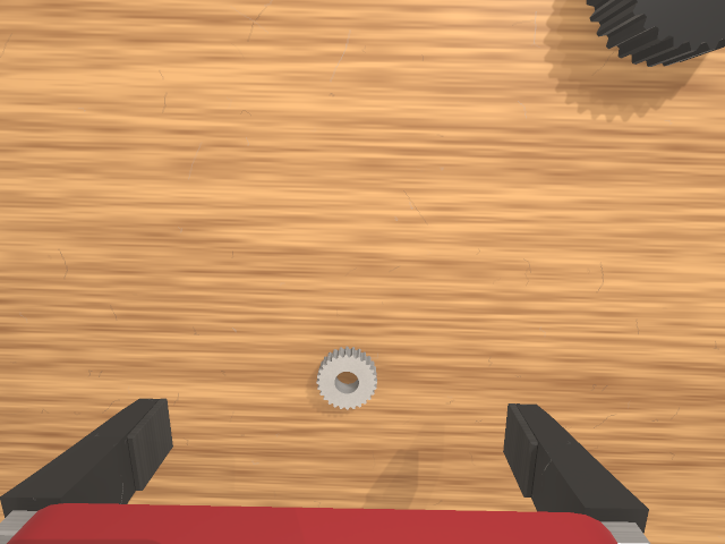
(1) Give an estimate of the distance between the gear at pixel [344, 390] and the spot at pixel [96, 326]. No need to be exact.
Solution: 10 cm
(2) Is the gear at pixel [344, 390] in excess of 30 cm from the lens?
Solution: nope
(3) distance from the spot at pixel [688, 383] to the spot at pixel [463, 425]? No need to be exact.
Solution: 9 cm
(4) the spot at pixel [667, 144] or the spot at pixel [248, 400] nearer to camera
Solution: the spot at pixel [667, 144]
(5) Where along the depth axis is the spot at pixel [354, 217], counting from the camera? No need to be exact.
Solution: 16 cm
